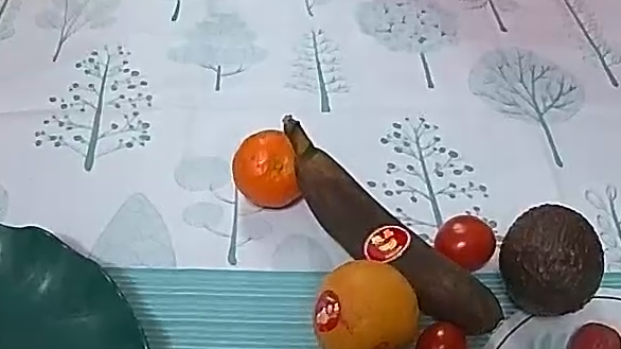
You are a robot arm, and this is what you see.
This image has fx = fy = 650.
Q: To crop away whatever lies beyond the avocado, on the side opposite the large orange at x=365, y=315, which edge of the image would you trim, left or right?
[A] left [B] right
A: [B] right
Q: An arrow in the image starts at the large orange at x=365, y=315 and ends at the avocado. Ignoring vertical movement, which way does it point, left or right?
[A] right [B] left
A: [A] right
Q: Facing the camera, which way do I nudge the tomato at x=465, y=243 so it gets nearer the small orange at x=267, y=169, my right or left?
[A] left [B] right
A: [B] right
Q: Rotate the picture so its right edge becomes the top. Is the small orange at x=267, y=169 now above or below the tomato at x=465, y=243?
[A] below [B] above
A: [A] below
